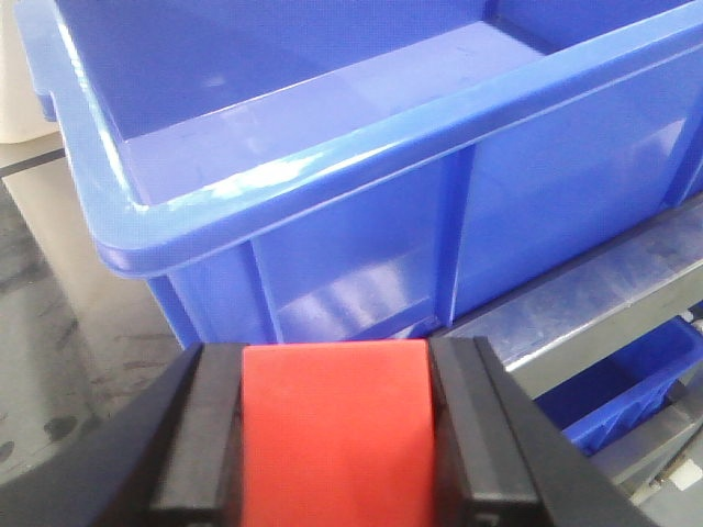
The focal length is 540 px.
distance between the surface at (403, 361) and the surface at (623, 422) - 29.1 in
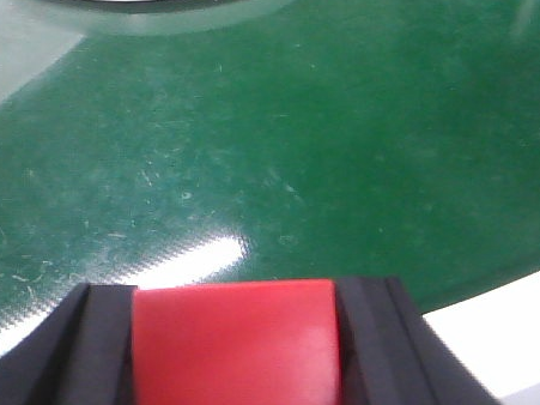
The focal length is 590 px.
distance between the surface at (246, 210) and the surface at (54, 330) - 15.1 in
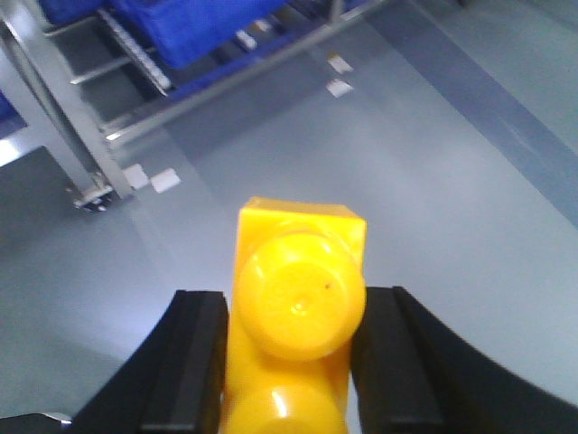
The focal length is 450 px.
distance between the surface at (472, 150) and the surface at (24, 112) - 45.6 in
